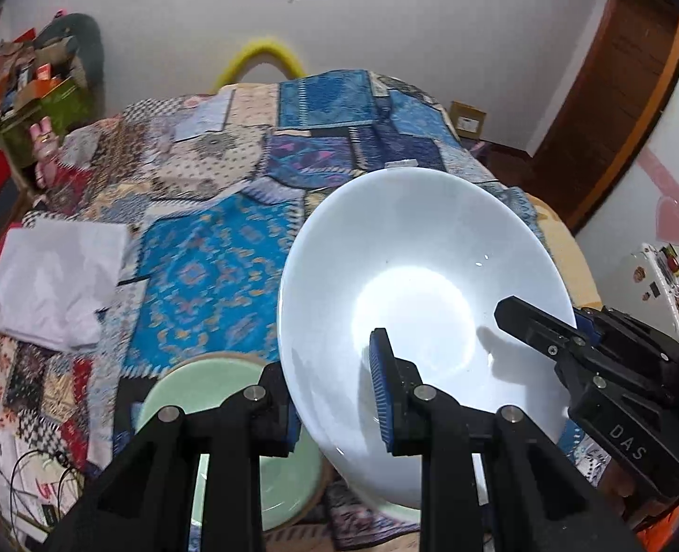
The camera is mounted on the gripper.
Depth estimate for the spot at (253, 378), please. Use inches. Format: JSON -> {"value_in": 7.8}
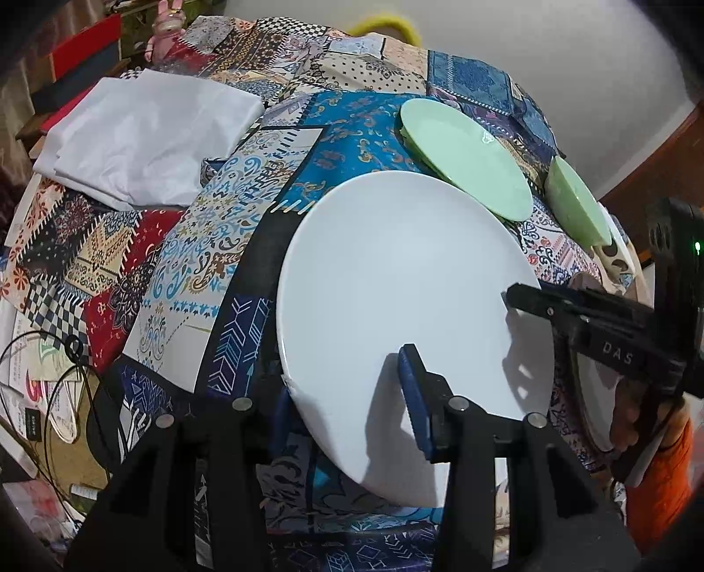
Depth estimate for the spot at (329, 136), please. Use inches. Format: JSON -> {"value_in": 9.0}
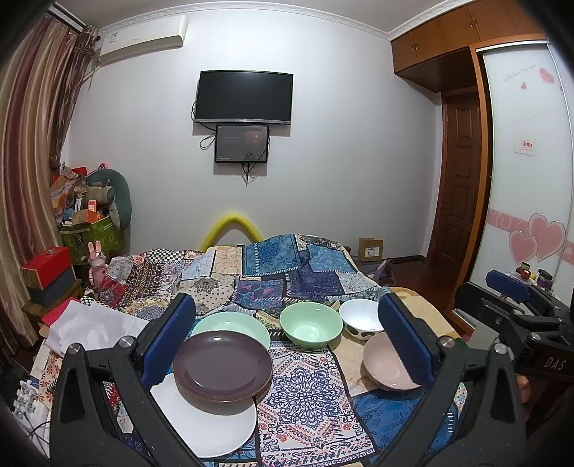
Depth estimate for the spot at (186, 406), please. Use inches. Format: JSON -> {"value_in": 10.5}
